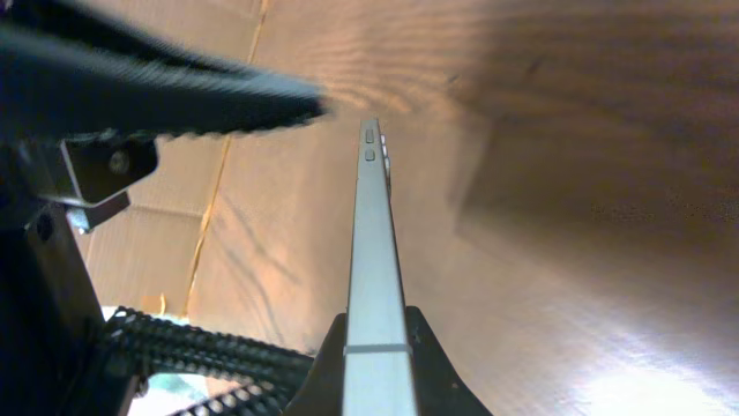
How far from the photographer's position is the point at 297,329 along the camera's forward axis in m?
0.36

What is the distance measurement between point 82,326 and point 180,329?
30mm

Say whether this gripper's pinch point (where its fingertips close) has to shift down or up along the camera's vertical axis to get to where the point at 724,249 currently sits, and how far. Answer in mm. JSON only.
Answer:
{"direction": "up", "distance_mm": 20}

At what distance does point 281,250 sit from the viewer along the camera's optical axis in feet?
1.40

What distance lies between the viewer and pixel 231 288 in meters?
0.54

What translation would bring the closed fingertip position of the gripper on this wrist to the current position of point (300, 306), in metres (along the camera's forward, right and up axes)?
(0.270, -0.063, -0.063)

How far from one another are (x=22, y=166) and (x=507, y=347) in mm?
214

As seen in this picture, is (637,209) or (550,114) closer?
(637,209)

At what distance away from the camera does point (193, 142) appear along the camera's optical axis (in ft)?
2.24

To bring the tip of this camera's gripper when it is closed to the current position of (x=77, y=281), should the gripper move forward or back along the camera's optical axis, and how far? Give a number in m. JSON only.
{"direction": "forward", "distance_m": 0.028}

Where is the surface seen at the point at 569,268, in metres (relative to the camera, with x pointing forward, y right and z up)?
(0.169, 0.092, -0.028)

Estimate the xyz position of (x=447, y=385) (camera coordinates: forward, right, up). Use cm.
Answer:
(6.4, 1.4, -3.1)

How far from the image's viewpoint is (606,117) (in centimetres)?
16.8

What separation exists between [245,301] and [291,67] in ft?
1.04

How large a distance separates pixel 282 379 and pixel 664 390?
137 mm

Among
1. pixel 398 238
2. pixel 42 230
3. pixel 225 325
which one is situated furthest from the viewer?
pixel 225 325

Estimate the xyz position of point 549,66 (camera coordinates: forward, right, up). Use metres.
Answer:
(0.195, 0.096, 0.073)

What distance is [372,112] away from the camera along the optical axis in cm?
32.5

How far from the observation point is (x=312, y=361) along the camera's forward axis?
5.05 inches

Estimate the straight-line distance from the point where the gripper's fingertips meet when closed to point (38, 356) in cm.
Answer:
9.9

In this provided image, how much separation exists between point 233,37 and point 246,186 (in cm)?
28.5

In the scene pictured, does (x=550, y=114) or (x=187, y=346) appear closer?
(x=187, y=346)

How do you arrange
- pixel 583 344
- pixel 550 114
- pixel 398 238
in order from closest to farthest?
pixel 583 344
pixel 550 114
pixel 398 238

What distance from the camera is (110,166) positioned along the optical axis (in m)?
0.14

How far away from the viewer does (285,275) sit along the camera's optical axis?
1.323 ft

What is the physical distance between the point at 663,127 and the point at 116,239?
0.77m
